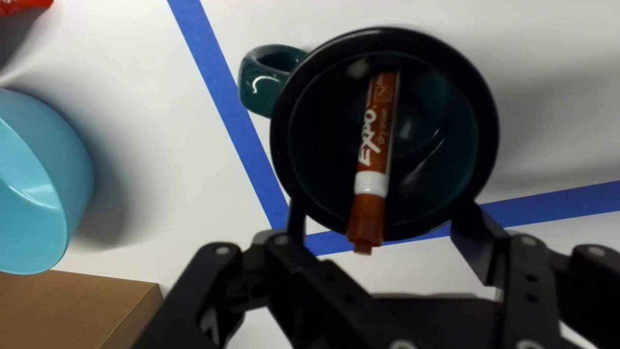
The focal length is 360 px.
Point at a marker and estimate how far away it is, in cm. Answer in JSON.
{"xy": [372, 141], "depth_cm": 18.1}
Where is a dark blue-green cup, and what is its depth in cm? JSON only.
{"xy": [488, 131], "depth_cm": 14.8}
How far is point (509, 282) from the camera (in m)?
0.09
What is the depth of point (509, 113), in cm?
23.0
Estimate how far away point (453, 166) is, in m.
0.18
